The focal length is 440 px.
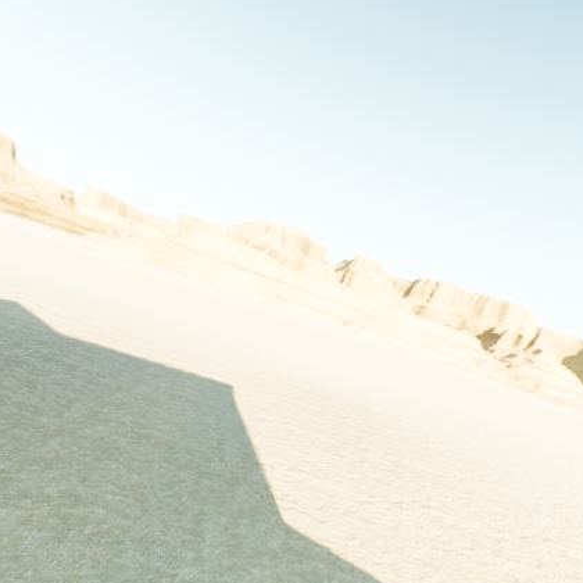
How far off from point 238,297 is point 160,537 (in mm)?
64409

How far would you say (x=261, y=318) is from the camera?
53.6 metres

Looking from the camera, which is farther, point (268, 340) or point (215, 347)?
point (268, 340)

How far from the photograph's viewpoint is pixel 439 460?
16.2 m

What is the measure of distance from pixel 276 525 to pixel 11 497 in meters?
4.31

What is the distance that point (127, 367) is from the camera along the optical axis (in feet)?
51.2

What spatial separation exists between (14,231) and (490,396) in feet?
210

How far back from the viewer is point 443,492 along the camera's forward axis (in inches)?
505

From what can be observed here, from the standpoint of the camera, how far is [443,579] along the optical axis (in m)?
8.03

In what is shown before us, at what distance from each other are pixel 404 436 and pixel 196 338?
42.8 feet

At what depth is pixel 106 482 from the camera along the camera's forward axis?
807 centimetres

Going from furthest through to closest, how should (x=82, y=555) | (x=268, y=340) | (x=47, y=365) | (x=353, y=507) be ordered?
(x=268, y=340) > (x=47, y=365) > (x=353, y=507) > (x=82, y=555)

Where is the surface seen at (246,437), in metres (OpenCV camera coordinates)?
(-1.19, 4.12, 12.34)

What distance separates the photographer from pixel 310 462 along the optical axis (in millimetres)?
11921

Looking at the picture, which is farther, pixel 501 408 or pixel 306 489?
pixel 501 408

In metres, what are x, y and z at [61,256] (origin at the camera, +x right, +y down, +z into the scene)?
(-23.42, -3.38, 48.52)

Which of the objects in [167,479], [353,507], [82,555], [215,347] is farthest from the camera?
[215,347]

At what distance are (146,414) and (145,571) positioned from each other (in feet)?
19.7

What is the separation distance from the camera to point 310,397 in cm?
1979

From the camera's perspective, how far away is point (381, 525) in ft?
31.1

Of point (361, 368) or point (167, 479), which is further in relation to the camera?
point (361, 368)

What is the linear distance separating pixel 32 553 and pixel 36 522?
666 millimetres

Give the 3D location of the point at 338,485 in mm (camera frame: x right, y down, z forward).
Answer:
(1215, 4941, 10987)
